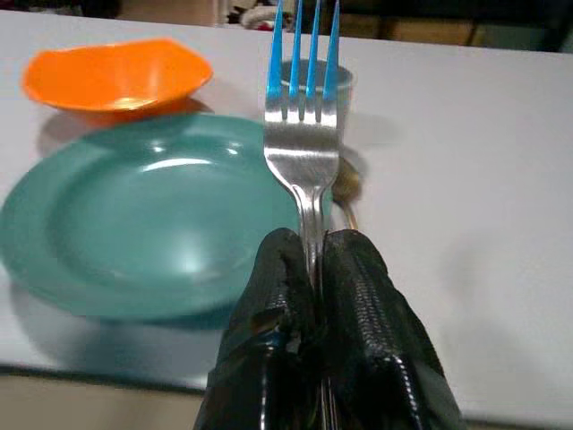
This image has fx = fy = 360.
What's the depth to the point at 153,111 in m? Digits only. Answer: 0.317
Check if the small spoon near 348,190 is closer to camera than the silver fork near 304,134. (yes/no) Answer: No
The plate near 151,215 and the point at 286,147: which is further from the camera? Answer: plate near 151,215
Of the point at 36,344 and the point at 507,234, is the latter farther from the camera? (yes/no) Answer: Yes
